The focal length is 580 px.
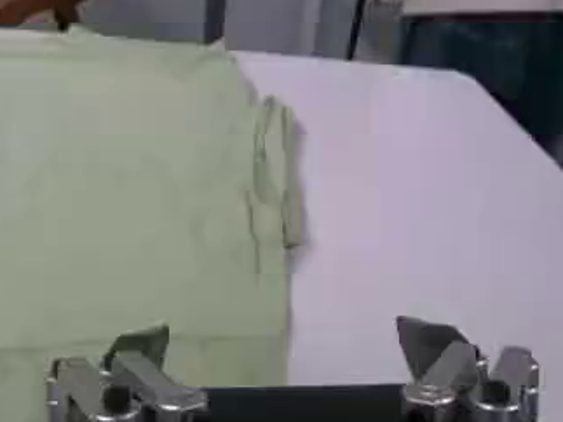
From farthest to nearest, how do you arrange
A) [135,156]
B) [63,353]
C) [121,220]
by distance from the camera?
[135,156]
[121,220]
[63,353]

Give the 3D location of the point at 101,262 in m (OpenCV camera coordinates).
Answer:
(-0.108, 0.031, 0.346)

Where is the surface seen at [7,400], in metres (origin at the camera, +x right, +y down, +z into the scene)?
(-0.126, 0.087, 0.261)

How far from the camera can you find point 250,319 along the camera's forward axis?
1.065ft

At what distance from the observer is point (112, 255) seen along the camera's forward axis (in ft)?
1.160

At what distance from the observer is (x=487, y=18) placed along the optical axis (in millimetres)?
808

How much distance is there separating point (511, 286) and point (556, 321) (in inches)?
1.38

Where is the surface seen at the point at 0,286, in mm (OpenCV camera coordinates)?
(-157, 42, 318)

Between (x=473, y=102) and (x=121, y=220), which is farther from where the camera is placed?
(x=473, y=102)

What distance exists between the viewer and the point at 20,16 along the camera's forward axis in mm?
1001

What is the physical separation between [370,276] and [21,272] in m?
0.211

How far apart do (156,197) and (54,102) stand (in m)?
0.175

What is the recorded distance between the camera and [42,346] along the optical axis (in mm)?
289

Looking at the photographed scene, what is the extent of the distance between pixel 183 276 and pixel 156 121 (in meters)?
0.207

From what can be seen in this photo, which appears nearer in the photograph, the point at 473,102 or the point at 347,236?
the point at 347,236

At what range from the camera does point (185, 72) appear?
61.0cm

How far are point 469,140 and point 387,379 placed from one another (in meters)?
0.329

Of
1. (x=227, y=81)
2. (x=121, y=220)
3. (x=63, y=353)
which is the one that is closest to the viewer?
(x=63, y=353)

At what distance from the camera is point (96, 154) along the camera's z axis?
17.61 inches

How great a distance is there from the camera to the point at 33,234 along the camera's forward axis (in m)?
0.359

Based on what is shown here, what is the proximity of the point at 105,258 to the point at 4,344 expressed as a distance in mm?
80

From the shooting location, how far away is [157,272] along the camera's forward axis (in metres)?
0.346

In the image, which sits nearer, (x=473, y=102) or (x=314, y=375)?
(x=314, y=375)
